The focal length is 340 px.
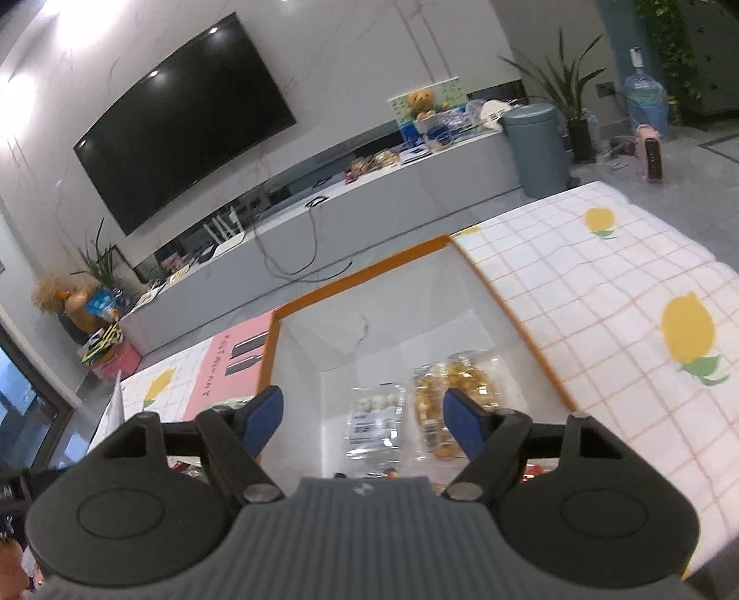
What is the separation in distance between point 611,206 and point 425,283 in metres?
0.363

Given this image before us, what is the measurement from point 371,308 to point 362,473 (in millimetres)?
175

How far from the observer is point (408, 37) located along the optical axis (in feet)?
4.163

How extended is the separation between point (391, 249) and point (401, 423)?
1.261 meters

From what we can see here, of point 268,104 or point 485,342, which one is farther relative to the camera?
point 268,104

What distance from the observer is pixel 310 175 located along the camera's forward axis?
5.442 feet

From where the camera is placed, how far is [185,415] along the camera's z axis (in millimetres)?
501

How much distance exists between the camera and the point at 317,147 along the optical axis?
1.569 meters

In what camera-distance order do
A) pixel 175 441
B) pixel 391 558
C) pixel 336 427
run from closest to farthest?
pixel 391 558, pixel 175 441, pixel 336 427

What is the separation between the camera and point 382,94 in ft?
4.714

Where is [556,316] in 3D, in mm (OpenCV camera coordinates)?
(211, 7, 340)

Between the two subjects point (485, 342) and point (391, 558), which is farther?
point (485, 342)

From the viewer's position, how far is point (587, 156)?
1374 millimetres

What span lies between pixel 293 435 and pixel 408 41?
1.737 metres

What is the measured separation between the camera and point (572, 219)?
17.71 inches

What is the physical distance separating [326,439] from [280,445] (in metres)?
0.085

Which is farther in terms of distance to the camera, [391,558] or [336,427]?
[336,427]

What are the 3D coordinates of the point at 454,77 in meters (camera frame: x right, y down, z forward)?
(0.447, -1.155, 1.395)

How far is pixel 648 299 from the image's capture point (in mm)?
283

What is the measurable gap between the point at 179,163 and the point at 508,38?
1.801m

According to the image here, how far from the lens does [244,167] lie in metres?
1.580

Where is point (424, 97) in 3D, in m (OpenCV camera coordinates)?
(0.285, -1.013, 1.404)

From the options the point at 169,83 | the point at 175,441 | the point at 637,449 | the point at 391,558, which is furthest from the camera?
the point at 169,83
